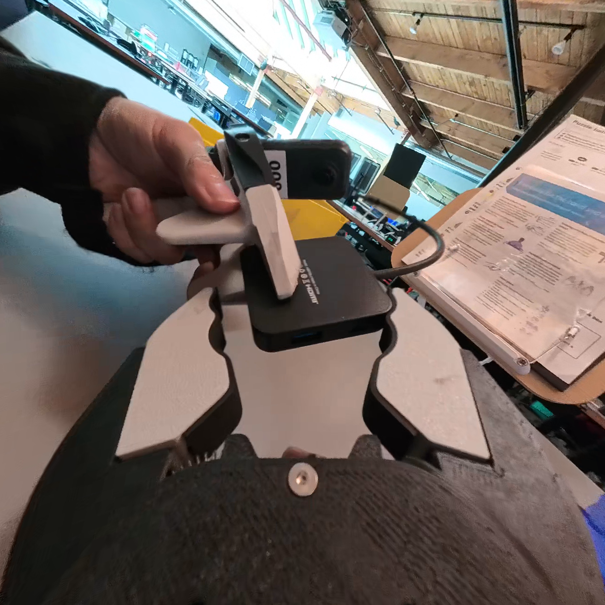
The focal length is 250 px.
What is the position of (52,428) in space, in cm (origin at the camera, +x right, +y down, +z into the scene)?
(-11.6, 5.9, 11.8)

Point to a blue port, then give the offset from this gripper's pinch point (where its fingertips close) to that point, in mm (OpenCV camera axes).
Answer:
(306, 337), offset (1, 22, -40)

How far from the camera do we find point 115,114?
137 mm

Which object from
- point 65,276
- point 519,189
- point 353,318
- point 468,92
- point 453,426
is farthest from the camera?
point 468,92

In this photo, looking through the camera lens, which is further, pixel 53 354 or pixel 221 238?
pixel 53 354

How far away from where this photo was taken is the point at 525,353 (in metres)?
0.353

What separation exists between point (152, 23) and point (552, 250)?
6.620 meters

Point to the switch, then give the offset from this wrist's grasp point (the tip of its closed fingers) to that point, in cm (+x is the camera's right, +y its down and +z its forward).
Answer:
(337, 288), offset (1.6, 0.2, -2.9)

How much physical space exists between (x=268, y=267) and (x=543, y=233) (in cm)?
51.1

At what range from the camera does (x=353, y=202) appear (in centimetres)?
250.4

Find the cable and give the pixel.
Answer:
[440,242]

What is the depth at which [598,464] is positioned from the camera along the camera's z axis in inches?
54.57

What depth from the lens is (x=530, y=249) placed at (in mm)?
404

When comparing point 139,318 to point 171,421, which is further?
point 139,318

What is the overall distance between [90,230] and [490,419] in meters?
0.212

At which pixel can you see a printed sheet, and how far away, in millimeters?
(523,255), 405 millimeters

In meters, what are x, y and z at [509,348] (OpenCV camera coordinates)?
(0.285, 0.063, 0.348)

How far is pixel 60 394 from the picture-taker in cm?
12.9

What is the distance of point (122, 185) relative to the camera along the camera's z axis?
0.154 m

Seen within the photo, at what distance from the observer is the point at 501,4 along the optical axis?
251.0 centimetres

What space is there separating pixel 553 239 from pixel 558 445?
349.0cm
